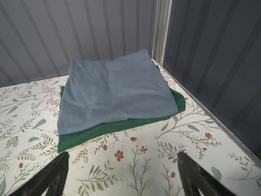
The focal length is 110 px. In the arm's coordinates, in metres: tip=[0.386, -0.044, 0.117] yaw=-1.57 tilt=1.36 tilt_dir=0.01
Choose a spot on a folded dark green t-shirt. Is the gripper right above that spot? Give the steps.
Folded dark green t-shirt: at (91, 136)
Where the gripper would land: (126, 192)
Gap right in the image ≈ -0.067 m
Gap up in the image ≈ 0.080 m
Image right, in the arm's axes = (cos(yaw), sin(yaw)) = (cos(-1.57), sin(-1.57)) = (0.001, -1.000)
Image up, in the arm's axes = (-sin(yaw), cos(yaw)) = (1.000, 0.001)
Move = gap right × image right + gap up × image up = -0.067 × (0.001, -1.000) + 0.080 × (1.000, 0.001) = (0.080, 0.067) m
New position = tip + move = (0.386, -0.044) + (0.080, 0.067) = (0.466, 0.023) m
Length of the move = √(0.080² + 0.067²) = 0.104 m
Lined up (within 0.02 m)? 0.104 ≥ 0.02, so no
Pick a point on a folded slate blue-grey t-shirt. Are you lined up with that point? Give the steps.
Folded slate blue-grey t-shirt: at (116, 91)
Where the gripper would land: (126, 192)
Gap right in the image ≈ -0.018 m
Gap up in the image ≈ 0.171 m
Image right, in the arm's axes = (cos(yaw), sin(yaw)) = (cos(-1.57), sin(-1.57)) = (0.001, -1.000)
Image up, in the arm's axes = (-sin(yaw), cos(yaw)) = (1.000, 0.001)
Move = gap right × image right + gap up × image up = -0.018 × (0.001, -1.000) + 0.171 × (1.000, 0.001) = (0.171, 0.018) m
New position = tip + move = (0.386, -0.044) + (0.171, 0.018) = (0.557, -0.026) m
Length of the move = √(0.171² + 0.018²) = 0.172 m
Lined up (within 0.02 m)? 0.172 ≥ 0.02, so no
